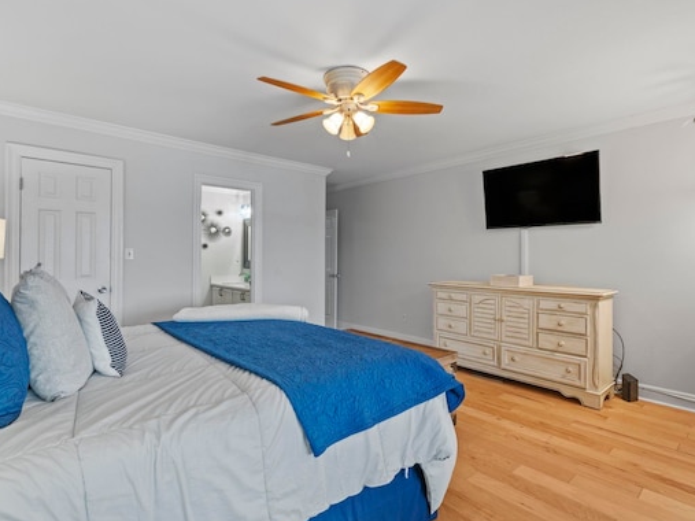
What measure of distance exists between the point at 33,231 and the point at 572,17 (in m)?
3.94

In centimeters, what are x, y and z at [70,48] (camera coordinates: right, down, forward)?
(-155, -119, 218)

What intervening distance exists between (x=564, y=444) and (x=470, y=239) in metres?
2.42

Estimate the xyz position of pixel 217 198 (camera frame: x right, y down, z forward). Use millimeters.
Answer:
(-2005, -968, 5994)

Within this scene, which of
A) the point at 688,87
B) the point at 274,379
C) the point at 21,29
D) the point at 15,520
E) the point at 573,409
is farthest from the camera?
the point at 573,409

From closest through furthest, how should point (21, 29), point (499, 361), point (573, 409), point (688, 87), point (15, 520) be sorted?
1. point (15, 520)
2. point (21, 29)
3. point (688, 87)
4. point (573, 409)
5. point (499, 361)

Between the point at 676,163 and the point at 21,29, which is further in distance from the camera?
the point at 676,163

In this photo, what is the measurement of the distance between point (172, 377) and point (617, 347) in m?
3.60

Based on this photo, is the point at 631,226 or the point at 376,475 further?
the point at 631,226

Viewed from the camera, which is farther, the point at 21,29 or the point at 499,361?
the point at 499,361

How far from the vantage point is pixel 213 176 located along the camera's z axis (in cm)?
412

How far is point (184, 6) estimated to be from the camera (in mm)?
1801

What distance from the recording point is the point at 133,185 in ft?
11.9

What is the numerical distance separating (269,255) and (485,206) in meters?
2.53

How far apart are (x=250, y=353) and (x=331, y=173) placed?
3.85 m

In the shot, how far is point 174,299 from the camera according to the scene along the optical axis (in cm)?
386

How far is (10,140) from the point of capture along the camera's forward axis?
3043 millimetres

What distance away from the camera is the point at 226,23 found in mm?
1927

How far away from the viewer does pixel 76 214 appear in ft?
10.9

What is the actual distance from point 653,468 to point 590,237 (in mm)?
1989

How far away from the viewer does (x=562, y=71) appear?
238 cm

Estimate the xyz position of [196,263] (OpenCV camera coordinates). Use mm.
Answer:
(-1543, 34, 3994)

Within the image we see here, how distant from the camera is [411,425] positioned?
1.65m
